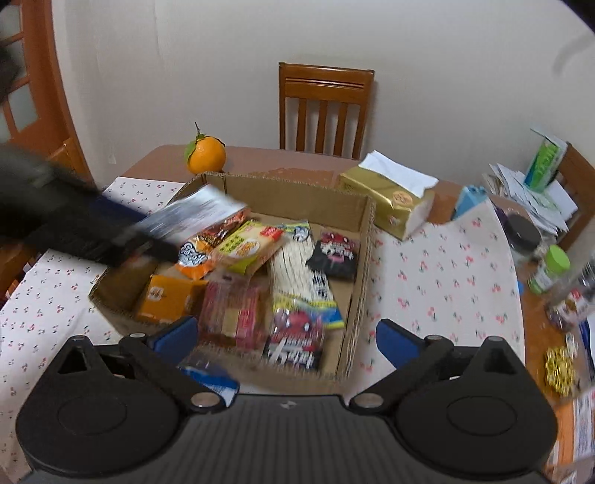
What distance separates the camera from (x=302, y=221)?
0.40 meters

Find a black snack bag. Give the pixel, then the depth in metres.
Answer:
(335, 257), 0.318 metres

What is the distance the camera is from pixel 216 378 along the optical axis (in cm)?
25.0

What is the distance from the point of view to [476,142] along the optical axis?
0.95m

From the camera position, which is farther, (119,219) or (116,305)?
(116,305)

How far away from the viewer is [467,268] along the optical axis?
35.1cm

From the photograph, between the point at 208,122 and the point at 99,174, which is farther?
the point at 99,174

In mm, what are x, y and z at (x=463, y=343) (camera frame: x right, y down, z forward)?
(208, 105, 271)

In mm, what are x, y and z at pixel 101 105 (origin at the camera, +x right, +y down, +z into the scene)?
(-1214, -969, 1286)

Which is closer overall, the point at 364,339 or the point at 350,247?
the point at 364,339

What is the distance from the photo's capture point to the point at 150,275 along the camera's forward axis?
31.8cm

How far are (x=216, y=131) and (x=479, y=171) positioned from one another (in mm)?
1317

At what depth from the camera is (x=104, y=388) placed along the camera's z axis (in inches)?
2.02

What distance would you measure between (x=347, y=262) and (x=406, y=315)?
0.10m

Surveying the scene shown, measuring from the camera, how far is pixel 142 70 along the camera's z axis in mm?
1084

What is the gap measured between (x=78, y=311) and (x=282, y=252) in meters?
0.30

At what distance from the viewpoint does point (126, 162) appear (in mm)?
1603

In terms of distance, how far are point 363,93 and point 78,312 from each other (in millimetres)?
1123
